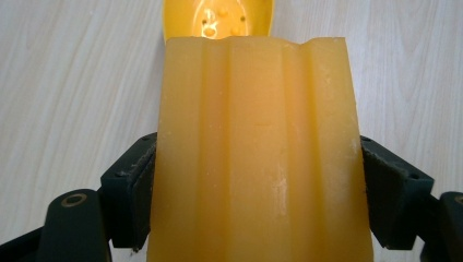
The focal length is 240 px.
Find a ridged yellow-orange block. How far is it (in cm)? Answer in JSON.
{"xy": [259, 198], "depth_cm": 7.3}
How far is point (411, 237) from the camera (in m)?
0.069
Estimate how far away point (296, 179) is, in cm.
7.4
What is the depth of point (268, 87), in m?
0.079
